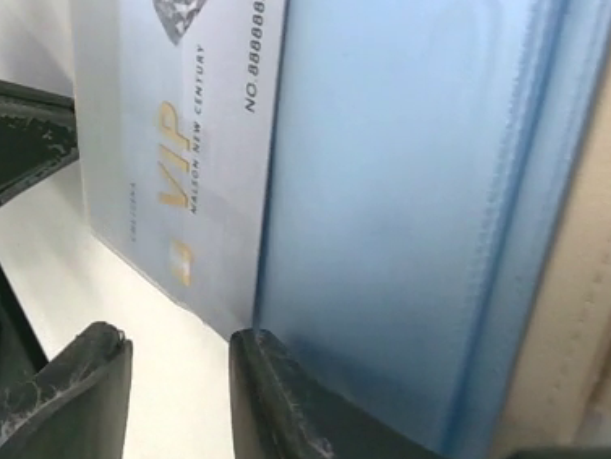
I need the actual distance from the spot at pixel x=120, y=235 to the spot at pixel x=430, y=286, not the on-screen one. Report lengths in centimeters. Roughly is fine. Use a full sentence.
The Euclidean distance from the spot at pixel x=120, y=235 to the spot at pixel x=430, y=286 measures 10 centimeters.
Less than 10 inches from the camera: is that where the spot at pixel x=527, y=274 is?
Yep
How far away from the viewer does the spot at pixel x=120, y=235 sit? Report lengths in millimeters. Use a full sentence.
In camera coordinates, the spot at pixel x=120, y=235 has a depth of 192 millimeters.
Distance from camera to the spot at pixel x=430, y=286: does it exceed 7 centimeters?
Yep
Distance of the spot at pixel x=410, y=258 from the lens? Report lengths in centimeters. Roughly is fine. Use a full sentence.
From where the picture was taken, the spot at pixel x=410, y=258 is about 12 centimeters away.
